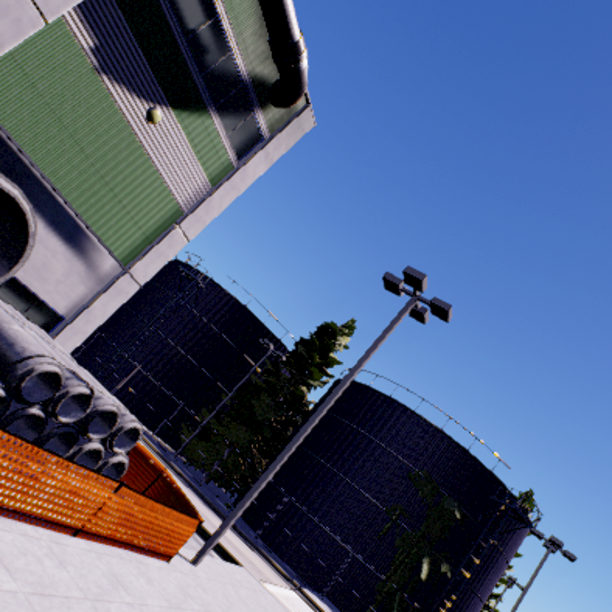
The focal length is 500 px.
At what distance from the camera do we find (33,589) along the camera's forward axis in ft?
19.6

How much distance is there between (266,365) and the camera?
4218 centimetres

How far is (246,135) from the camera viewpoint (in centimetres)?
1975

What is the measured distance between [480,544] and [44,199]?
2952cm

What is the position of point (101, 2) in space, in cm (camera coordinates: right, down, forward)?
(-528, -787, 1409)

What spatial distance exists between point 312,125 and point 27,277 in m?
12.6

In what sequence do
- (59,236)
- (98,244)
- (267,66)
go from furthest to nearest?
(267,66) → (98,244) → (59,236)

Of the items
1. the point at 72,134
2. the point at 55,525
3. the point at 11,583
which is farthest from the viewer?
the point at 72,134

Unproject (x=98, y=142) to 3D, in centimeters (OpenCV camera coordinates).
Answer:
(-606, -476, 1559)

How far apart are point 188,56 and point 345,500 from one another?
2455cm

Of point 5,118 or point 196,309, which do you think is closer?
point 5,118

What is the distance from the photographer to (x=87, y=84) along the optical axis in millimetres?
14698

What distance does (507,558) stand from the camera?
31.5 meters

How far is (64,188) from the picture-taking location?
15445 millimetres

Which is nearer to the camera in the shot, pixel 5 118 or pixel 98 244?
pixel 5 118

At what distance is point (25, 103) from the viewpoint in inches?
543

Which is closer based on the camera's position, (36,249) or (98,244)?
(36,249)

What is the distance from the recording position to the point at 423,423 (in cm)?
3124

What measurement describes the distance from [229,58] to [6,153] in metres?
7.82

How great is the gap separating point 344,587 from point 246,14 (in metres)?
27.9

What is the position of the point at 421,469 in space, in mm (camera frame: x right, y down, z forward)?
(7293, 10301, 29847)

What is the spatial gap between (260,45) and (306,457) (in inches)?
959

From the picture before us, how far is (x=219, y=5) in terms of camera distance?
16550mm
